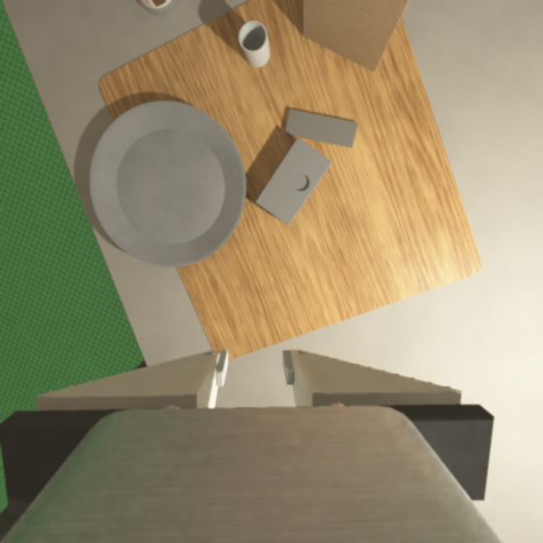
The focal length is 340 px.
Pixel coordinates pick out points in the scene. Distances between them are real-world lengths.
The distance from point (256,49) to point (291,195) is 18.0 cm.
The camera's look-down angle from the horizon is 80 deg.
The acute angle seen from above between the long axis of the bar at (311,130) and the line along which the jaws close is 12 deg.
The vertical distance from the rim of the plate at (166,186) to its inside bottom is 1.2 cm.
